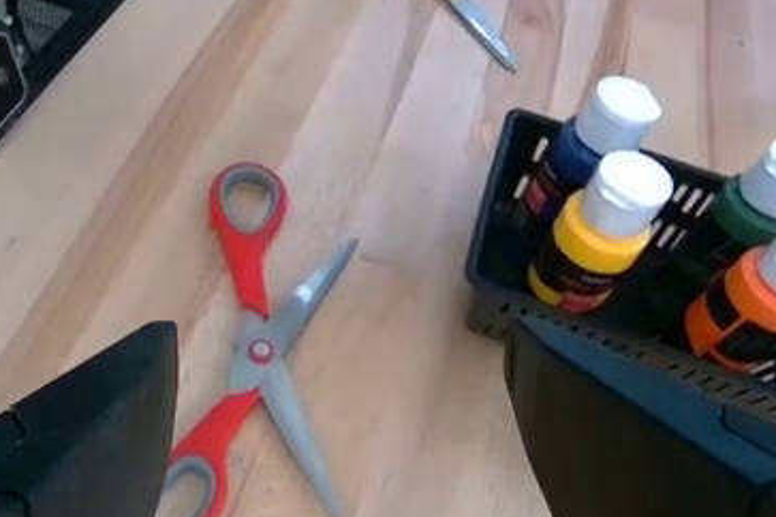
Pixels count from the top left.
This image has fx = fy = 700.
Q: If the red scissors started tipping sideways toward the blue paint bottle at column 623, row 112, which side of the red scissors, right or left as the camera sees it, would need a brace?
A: Right
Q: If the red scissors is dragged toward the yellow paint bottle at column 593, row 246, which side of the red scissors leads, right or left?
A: Right
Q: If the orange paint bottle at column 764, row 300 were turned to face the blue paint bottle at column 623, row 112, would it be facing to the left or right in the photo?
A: Left
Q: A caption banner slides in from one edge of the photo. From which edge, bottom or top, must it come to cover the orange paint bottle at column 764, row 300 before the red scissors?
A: Top
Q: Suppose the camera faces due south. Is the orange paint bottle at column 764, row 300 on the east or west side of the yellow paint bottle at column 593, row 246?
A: West
